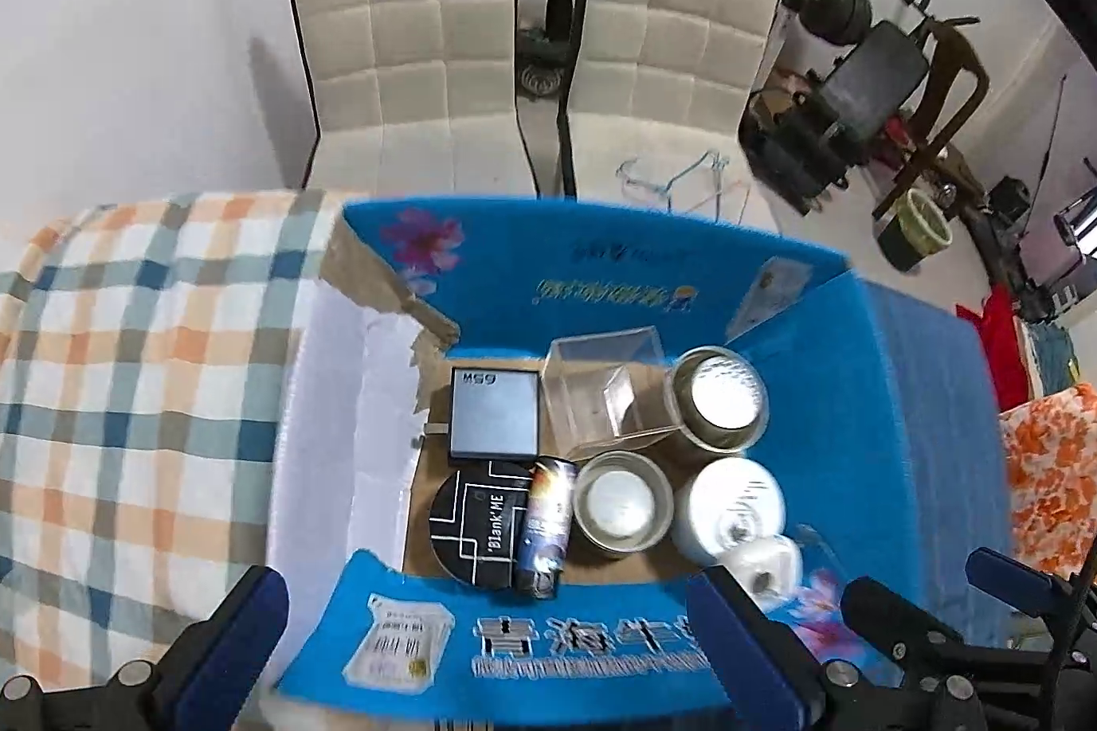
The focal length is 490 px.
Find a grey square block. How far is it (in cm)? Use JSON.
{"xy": [494, 411], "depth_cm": 28.9}
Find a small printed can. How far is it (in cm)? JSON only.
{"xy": [546, 522], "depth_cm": 25.7}
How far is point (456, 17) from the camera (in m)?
0.636
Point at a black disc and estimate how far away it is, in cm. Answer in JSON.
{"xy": [474, 522], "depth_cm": 26.7}
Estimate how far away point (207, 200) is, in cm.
38.3
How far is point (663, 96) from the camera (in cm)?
78.2
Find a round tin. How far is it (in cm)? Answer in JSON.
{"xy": [621, 506], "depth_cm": 28.5}
